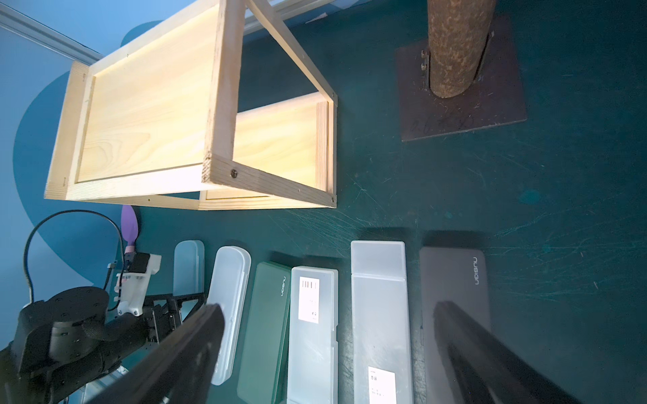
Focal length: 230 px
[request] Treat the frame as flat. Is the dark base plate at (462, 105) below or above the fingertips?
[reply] The dark base plate at (462, 105) appears above the fingertips in the frame.
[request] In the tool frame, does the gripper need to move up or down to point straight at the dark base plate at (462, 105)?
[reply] Move the gripper up.
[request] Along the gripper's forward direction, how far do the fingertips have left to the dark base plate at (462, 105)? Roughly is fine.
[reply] Looks like 26cm.
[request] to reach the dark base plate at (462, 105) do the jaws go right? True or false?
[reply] True
